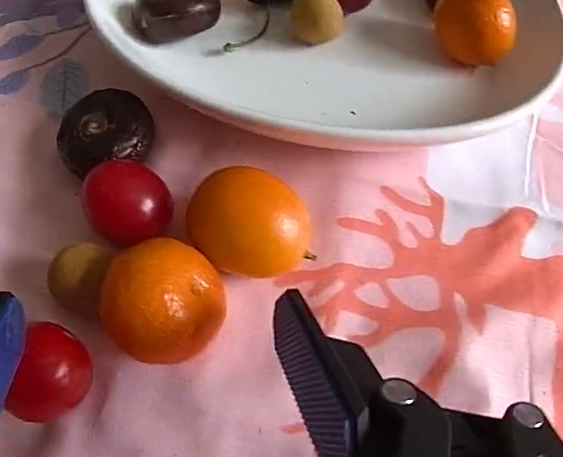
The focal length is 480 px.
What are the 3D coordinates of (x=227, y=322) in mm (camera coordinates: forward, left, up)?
(154, 17, -31)

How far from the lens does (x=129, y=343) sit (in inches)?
4.98

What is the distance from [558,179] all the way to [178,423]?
0.18m

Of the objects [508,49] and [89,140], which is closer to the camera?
[89,140]

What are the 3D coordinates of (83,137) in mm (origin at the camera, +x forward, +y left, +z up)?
(167, 74, 35)

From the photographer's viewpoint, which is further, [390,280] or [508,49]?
[508,49]

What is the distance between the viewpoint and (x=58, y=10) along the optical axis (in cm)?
23.2

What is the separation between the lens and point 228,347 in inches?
5.90

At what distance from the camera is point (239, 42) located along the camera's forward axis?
21.0cm

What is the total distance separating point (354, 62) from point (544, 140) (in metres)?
0.10

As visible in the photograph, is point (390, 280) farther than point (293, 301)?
Yes

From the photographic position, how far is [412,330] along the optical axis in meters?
0.15

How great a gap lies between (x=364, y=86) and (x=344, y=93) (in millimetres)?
11

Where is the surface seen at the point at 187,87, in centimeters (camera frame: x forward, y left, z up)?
(15.5, 3.1, 4.8)

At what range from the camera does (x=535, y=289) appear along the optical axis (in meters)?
0.16

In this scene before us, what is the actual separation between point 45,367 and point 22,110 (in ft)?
0.44

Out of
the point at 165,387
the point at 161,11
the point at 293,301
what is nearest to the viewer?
the point at 293,301

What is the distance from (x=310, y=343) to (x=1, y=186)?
14.8cm

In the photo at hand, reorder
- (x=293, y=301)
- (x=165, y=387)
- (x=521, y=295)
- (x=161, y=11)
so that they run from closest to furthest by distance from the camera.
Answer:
(x=293, y=301) < (x=165, y=387) < (x=521, y=295) < (x=161, y=11)

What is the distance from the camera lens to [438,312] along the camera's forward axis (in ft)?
0.52

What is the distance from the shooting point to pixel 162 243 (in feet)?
0.44

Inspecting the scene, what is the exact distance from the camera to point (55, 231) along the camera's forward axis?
165 mm

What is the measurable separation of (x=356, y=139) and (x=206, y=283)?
65 millimetres
